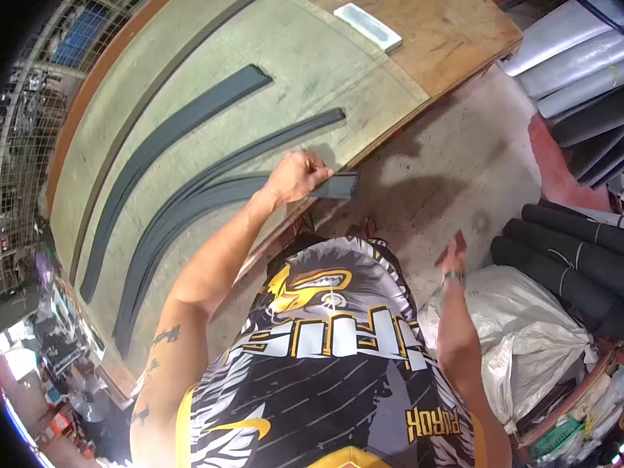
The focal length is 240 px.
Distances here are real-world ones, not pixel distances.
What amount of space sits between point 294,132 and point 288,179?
146 millimetres

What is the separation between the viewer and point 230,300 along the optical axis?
1.407m

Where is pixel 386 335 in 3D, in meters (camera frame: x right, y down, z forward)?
(0.078, 0.109, 0.231)

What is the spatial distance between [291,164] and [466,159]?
1275mm

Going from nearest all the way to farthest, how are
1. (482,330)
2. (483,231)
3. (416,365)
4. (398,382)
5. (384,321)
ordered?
1. (398,382)
2. (416,365)
3. (384,321)
4. (482,330)
5. (483,231)

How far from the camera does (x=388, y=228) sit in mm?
1289

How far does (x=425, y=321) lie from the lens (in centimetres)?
111.6

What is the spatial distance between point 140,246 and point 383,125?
0.692m

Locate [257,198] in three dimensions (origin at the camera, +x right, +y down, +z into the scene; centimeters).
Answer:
(-8.8, -5.7, 37.6)

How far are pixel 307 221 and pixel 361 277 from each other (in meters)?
1.028

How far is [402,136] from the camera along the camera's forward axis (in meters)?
1.199

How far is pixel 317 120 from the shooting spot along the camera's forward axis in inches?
17.89

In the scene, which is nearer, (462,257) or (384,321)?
(384,321)

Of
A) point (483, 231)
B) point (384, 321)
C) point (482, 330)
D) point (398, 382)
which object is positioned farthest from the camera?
point (483, 231)

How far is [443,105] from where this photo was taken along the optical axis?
1123 millimetres

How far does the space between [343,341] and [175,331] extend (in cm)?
21.2

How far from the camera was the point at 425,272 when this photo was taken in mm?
1322

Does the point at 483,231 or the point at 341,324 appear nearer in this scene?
the point at 341,324

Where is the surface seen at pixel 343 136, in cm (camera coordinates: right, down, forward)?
(6.1, -20.2, 46.7)

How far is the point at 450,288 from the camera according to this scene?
49.7 centimetres

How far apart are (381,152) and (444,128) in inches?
17.29

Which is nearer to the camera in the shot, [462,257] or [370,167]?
[462,257]

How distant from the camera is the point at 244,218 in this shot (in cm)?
36.0
